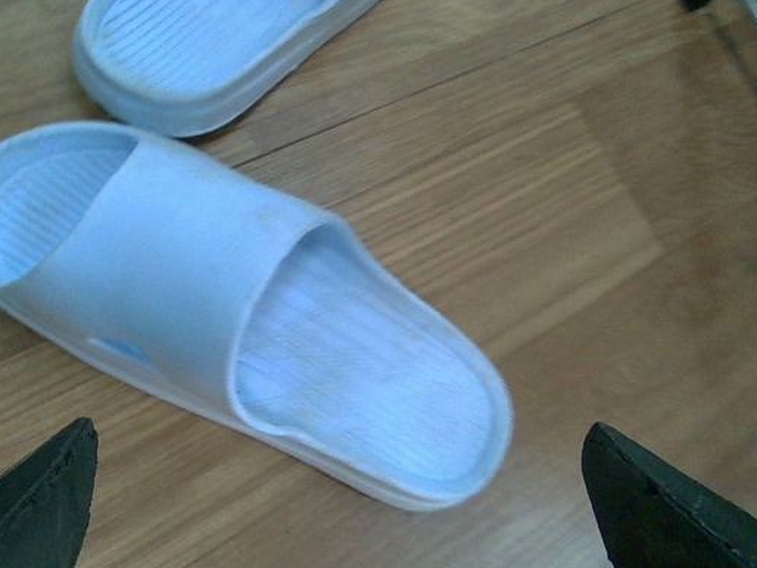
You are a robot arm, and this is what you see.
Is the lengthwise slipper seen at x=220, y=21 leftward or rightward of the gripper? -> left
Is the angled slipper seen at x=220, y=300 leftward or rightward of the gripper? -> left
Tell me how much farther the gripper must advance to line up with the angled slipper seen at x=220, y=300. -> roughly 8.2 cm
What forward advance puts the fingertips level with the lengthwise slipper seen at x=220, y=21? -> roughly 21.3 cm
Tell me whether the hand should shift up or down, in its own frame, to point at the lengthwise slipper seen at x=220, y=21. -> up
